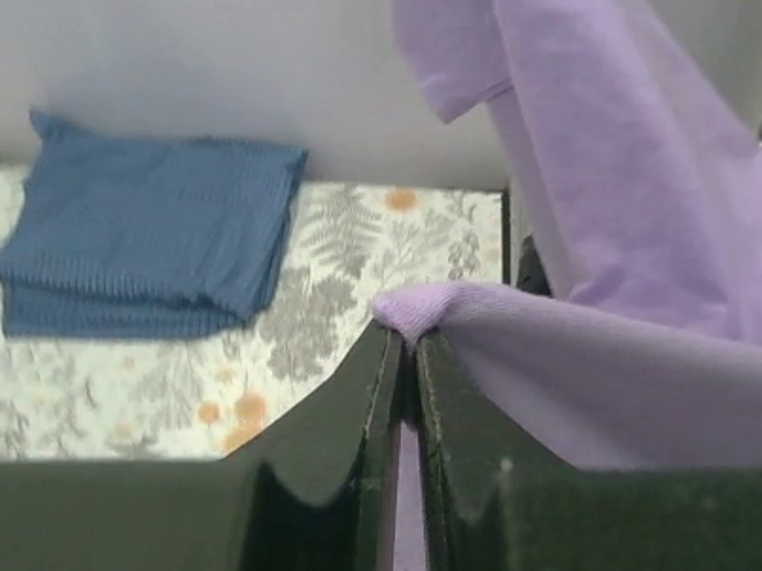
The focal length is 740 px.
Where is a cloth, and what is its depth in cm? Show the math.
Position in the image: (146, 239)
Opposite edges: (17, 223), (279, 258)
Size in the image = sqrt((279 - 17)**2 + (258 - 223)**2) = 264 px
Physical size ~ 30.6 cm
Depth = focal length * physical size / size in the image = 740 * 30.6 / 264 = 85.8 cm
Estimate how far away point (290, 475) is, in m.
0.07
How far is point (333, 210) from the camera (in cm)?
90.3
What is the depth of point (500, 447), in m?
0.08
